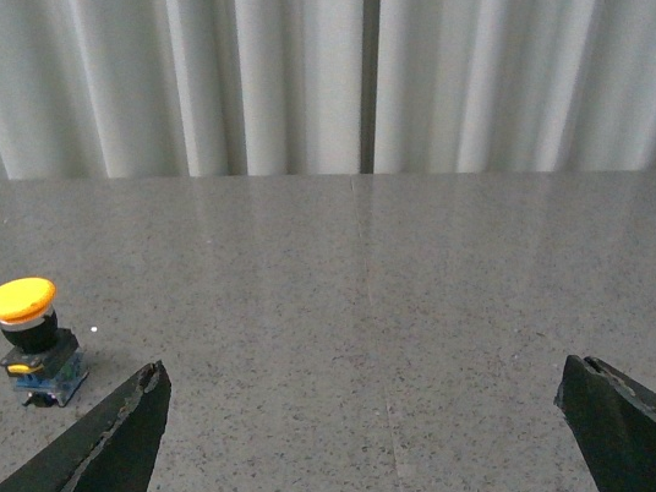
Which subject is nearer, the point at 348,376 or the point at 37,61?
the point at 348,376

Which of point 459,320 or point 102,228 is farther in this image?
point 102,228

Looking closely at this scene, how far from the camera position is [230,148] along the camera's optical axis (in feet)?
2.334

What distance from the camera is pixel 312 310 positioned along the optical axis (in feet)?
1.299

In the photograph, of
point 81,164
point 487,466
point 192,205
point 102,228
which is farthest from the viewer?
point 81,164

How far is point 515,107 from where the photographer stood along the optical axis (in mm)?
681

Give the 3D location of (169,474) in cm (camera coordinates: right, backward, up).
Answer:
(-8.7, -26.0, -12.6)

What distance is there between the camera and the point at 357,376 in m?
0.328

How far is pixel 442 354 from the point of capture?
348 millimetres

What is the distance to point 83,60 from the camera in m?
0.613

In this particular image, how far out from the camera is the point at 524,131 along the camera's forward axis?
69.5cm

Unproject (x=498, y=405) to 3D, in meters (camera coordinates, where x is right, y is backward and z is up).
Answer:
(0.107, -0.305, -0.101)

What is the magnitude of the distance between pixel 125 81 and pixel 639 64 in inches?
26.65

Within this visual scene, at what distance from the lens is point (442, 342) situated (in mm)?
361

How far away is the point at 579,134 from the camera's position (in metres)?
0.701

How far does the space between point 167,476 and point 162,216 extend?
1.164 ft

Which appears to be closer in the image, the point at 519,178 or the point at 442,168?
the point at 519,178

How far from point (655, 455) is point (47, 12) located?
75.4cm

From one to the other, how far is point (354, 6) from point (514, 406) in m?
0.498

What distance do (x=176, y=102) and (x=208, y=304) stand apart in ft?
1.272

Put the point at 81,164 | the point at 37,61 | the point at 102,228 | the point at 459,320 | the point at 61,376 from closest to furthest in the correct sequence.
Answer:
the point at 61,376 → the point at 459,320 → the point at 102,228 → the point at 37,61 → the point at 81,164

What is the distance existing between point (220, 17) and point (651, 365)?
596mm

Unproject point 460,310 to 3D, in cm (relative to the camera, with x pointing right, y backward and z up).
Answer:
(10.7, -39.6, -5.2)
